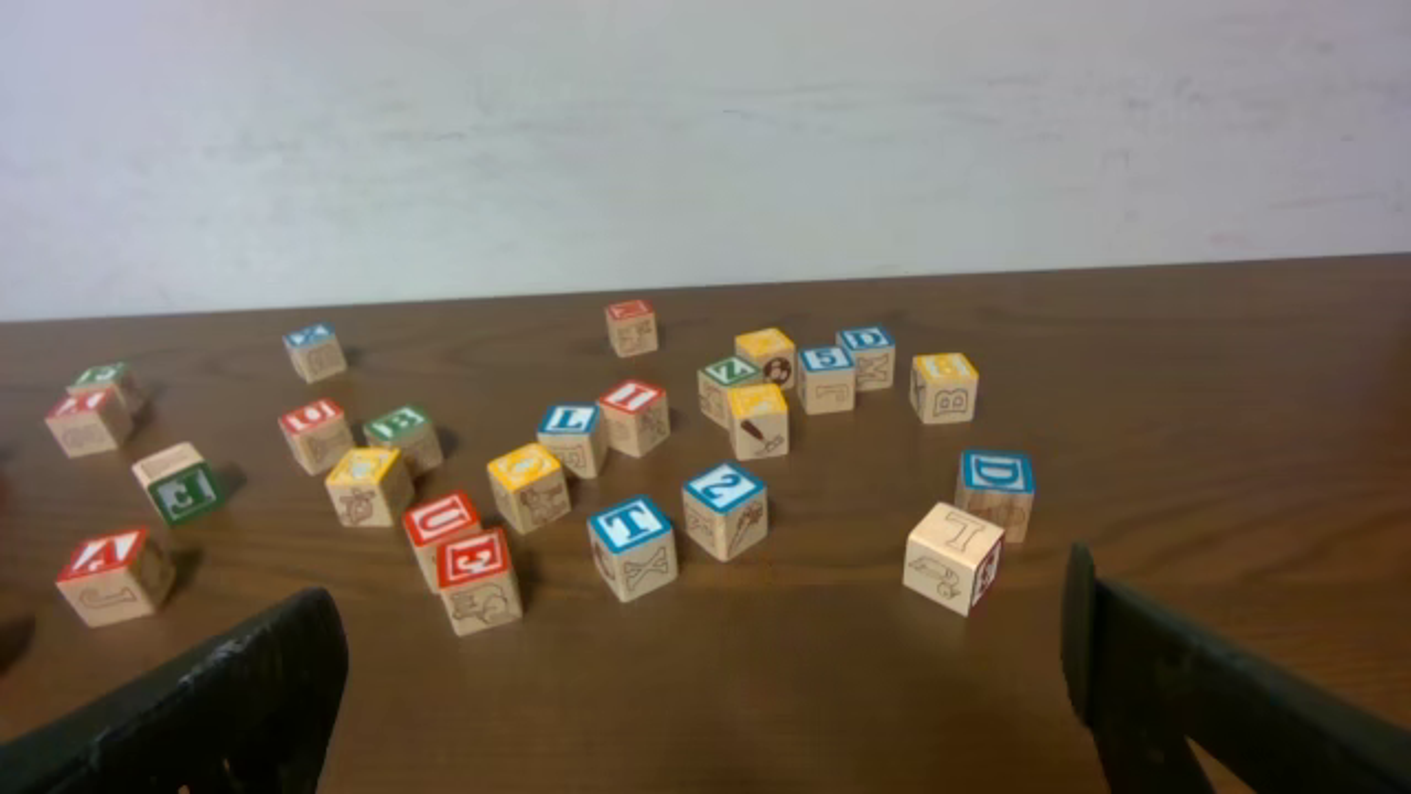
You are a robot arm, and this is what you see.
If the photo were rotated 180 degrees, would the pale yellow-faced wooden cube near (369,481) be to the right or left of the blue-numbered wooden cube near (728,506)? right
In which direction, right or left, would the pale yellow-faced wooden cube near (369,481) travel across the frame if it were brought toward the middle? right
